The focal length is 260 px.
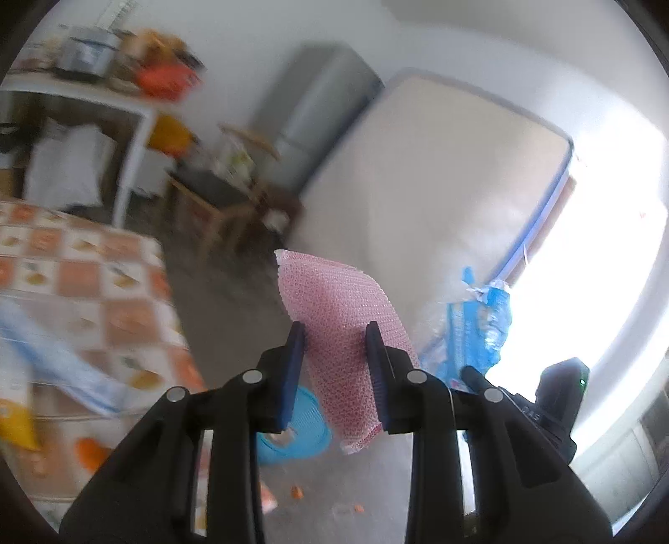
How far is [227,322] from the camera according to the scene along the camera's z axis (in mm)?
1056

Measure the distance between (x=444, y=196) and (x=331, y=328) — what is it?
1439mm

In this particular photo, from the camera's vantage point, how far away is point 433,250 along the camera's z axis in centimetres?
134.3

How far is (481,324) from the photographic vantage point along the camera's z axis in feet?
0.771

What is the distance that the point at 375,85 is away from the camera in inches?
68.71

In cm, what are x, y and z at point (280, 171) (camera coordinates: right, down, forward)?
(-43.3, -72.5, 184.6)

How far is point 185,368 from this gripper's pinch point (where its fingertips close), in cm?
30.5

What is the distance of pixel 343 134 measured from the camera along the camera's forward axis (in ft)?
6.286

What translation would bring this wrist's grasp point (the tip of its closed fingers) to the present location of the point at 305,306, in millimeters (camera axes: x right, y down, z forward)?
(-16, -14, 1)

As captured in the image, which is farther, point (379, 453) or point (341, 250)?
point (341, 250)

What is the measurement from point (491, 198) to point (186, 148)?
2.079 metres

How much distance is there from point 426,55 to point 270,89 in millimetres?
1512

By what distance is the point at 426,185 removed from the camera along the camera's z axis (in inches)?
55.73

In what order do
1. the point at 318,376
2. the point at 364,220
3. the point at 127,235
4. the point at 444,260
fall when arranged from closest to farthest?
1. the point at 318,376
2. the point at 127,235
3. the point at 444,260
4. the point at 364,220

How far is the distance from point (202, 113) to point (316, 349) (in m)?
2.320

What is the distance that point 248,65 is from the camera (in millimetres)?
1578

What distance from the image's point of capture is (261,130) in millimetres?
1821

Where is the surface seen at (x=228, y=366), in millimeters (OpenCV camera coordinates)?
(-414, 384, 862)

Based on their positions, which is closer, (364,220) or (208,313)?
(208,313)

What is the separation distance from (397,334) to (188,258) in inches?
53.96

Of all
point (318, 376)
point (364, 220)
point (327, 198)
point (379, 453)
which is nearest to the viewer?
point (318, 376)

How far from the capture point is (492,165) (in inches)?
47.23

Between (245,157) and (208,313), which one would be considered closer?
(208,313)

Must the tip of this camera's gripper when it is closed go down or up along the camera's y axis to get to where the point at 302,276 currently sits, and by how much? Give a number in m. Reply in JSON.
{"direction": "up", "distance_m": 0.029}

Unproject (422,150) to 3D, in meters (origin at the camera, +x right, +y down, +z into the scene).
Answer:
(0.551, -0.739, 1.461)

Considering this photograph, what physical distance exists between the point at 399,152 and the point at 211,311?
1460 mm

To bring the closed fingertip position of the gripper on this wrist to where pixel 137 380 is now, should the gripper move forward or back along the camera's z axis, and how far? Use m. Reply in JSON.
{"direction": "forward", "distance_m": 0.103}
